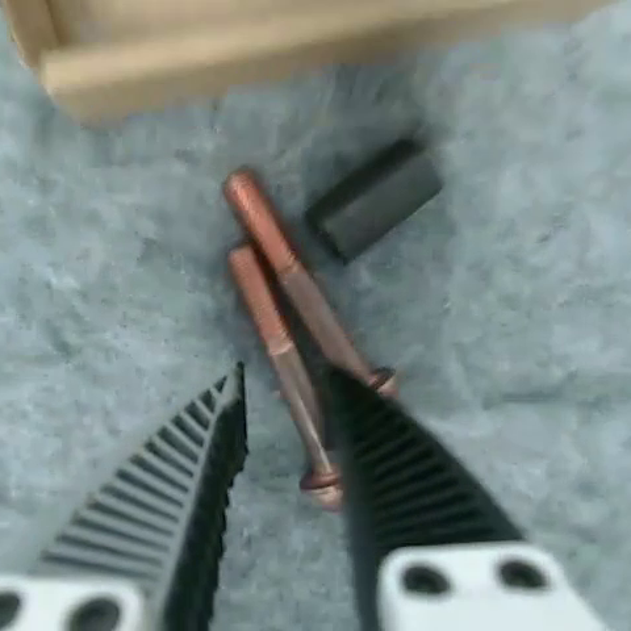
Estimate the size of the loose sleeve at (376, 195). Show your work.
Physical size ≈ 3.3 cm
Endpoints: (320, 241), (429, 154)
Apparent size = √((429 − 320)² + (241 − 154)²) = 139 px
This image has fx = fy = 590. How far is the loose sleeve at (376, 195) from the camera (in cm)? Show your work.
Depth = focal length × physical size ÷ apparent size = 590 × 3.3 ÷ 139 = 14.0 cm
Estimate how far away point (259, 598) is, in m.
0.161
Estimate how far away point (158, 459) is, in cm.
10.1
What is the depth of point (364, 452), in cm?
10.3
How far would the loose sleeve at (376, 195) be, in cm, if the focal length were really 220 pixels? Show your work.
Depth = focal length × physical size ÷ apparent size = 220 × 3.3 ÷ 139 = 5.2 cm
